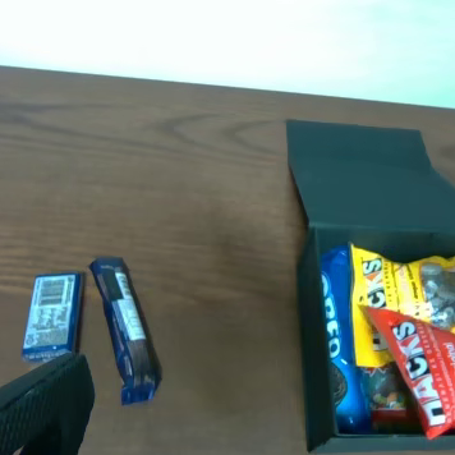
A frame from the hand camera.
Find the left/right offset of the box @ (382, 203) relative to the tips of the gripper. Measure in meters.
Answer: 0.111 m right.
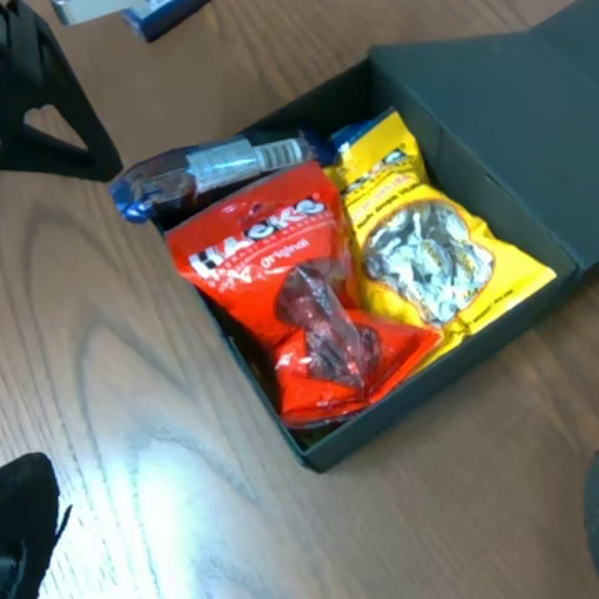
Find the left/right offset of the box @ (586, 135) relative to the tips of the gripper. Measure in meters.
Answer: 0.188 m right.
